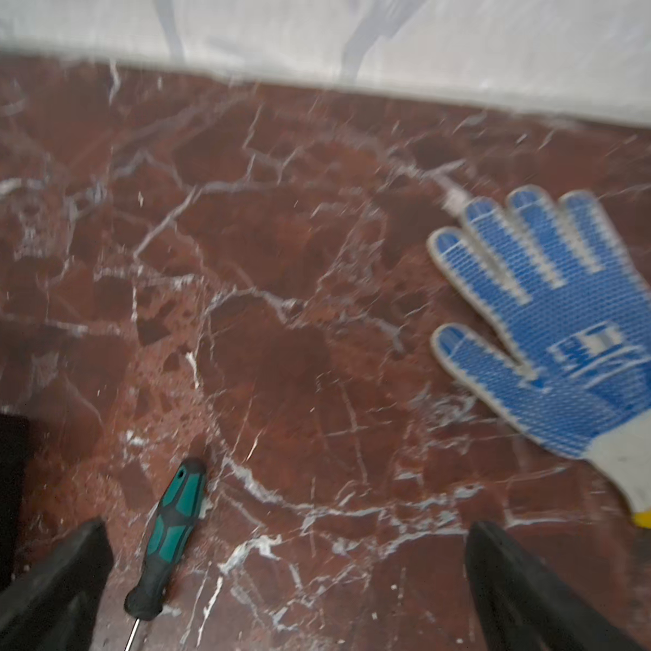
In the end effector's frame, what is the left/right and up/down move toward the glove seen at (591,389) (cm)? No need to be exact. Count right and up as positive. [20, -5]
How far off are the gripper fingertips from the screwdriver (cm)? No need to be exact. 15
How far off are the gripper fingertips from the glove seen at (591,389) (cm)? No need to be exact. 24
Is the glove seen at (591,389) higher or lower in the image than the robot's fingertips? higher
